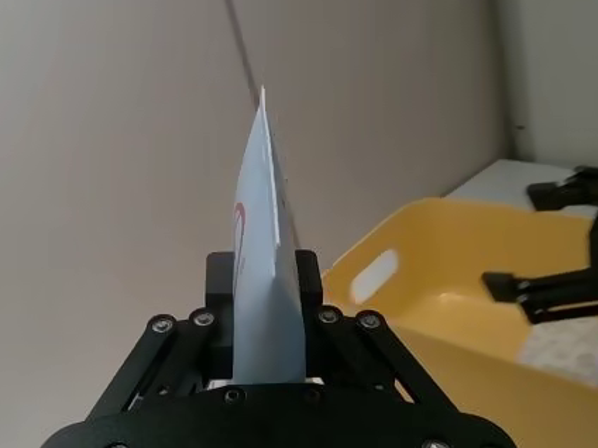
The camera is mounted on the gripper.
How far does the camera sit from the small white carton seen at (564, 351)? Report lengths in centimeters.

It's 54.1 cm away.

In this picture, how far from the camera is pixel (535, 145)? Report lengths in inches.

Estimated at 37.4 in.

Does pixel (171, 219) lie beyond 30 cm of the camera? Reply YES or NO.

YES.

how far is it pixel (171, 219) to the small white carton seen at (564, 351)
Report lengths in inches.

Around 15.8 in, point to point.

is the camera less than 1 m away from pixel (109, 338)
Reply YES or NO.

YES.

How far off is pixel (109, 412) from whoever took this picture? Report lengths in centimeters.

12.2 cm, roughly.

